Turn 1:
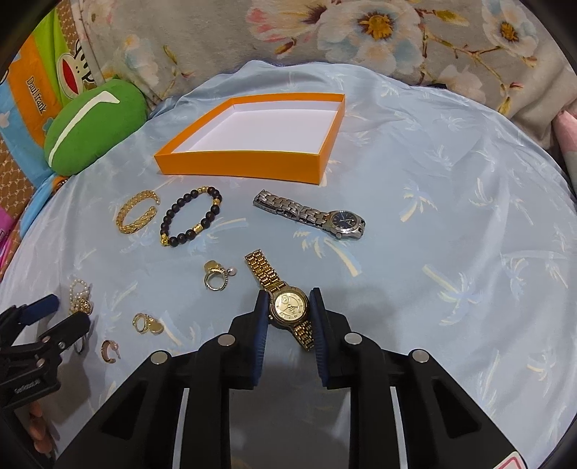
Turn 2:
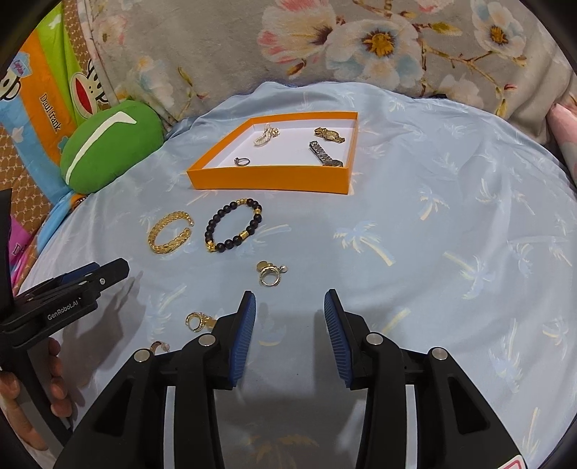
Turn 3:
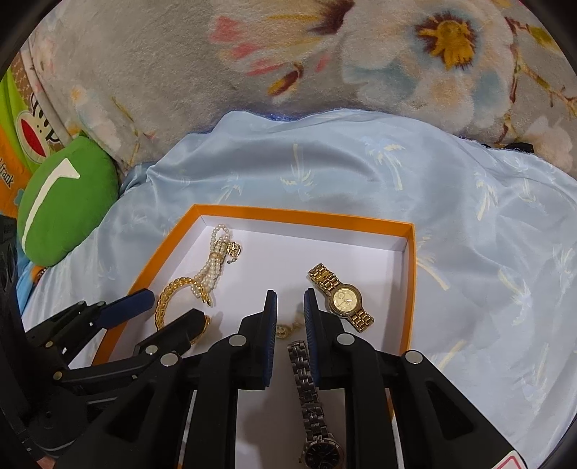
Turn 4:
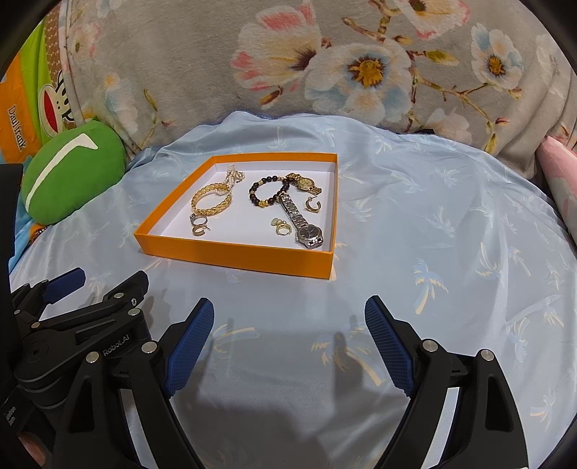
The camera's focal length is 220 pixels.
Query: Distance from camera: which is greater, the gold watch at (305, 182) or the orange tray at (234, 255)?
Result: gold watch
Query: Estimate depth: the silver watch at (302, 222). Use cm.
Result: 23.2
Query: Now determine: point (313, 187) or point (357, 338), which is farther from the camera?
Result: point (313, 187)
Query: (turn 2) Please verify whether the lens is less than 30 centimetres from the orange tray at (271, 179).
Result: Yes.
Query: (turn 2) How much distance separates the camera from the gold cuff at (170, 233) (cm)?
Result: 22.6
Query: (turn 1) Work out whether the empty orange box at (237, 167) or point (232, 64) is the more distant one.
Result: point (232, 64)
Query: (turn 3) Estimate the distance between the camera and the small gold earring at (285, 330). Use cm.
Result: 14.3
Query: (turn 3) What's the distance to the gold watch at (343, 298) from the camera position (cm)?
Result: 14.2
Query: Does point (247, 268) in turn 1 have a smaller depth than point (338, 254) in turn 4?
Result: Yes.
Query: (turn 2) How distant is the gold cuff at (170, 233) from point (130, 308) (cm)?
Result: 9.7
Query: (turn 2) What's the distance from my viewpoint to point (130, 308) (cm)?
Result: 16.0
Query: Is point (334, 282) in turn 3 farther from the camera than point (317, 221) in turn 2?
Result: No.
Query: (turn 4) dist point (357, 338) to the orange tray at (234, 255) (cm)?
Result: 11.6
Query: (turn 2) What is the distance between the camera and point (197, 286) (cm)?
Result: 16.9
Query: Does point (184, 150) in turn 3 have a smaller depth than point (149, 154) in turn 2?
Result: Yes.
